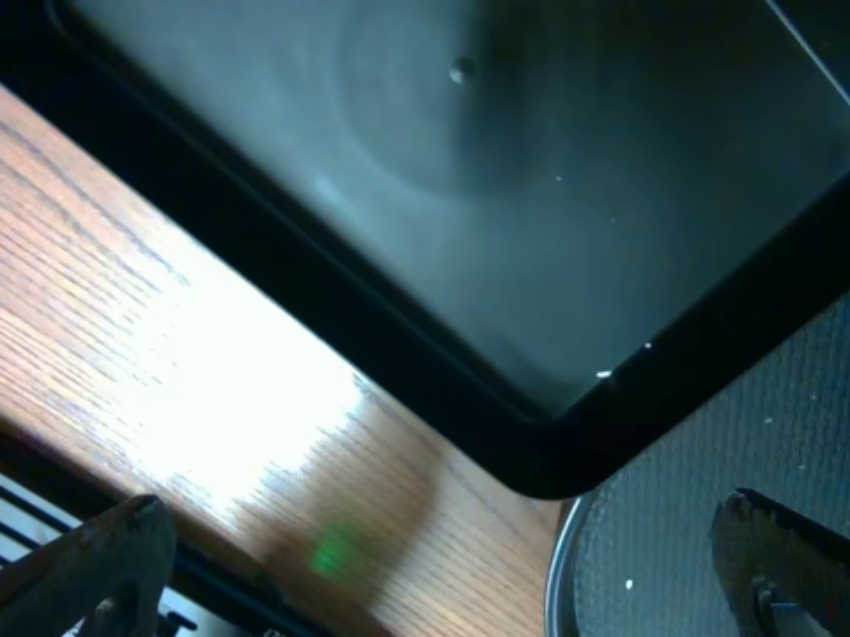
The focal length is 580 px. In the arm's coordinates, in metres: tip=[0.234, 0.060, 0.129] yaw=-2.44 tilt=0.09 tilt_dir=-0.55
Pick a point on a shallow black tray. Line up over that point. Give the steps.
Shallow black tray: at (834, 76)
Going straight down, the gripper lands at: (452, 276)
Offset right in the image: about 0.127 m
Offset up in the image: about 0.075 m
Image right, in the arm's axes = (cos(yaw), sin(yaw)) = (cos(-2.44), sin(-2.44)) = (-0.764, -0.645)
Image up, in the arm's axes = (-sin(yaw), cos(yaw)) = (0.645, -0.764)
Move = offset right * image right + offset up * image up = 0.127 * (-0.764, -0.645) + 0.075 * (0.645, -0.764) = (-0.049, -0.139) m
Target = tip + move = (0.234, 0.060) + (-0.049, -0.139) = (0.185, -0.079) m
Length of the move = sqrt((-0.049)^2 + (-0.139)^2) = 0.147 m
Lined up before moving (within 0.02 m)? 0.147 >= 0.02, so no
